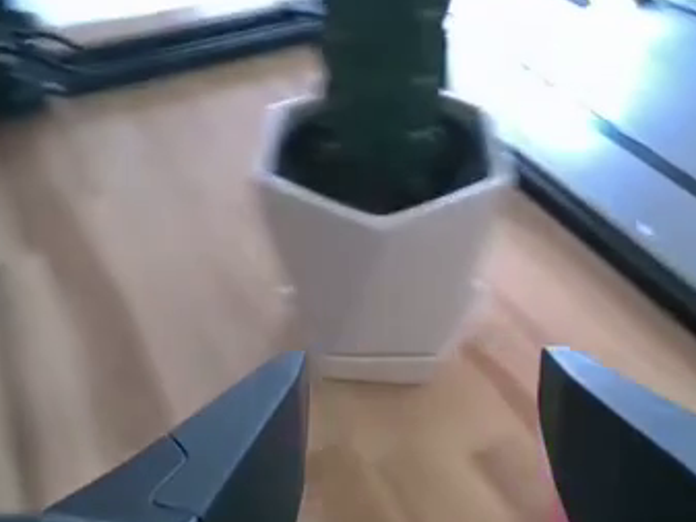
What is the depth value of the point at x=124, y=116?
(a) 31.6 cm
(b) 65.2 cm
(b)
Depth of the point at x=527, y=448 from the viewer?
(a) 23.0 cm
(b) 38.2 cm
(b)
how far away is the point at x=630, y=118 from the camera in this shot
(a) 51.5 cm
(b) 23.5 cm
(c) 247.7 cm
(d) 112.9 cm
(c)
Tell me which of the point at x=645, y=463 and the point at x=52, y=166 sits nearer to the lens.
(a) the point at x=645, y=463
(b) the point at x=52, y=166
(a)
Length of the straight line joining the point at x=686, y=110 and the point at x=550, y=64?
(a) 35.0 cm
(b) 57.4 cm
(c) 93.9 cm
(b)
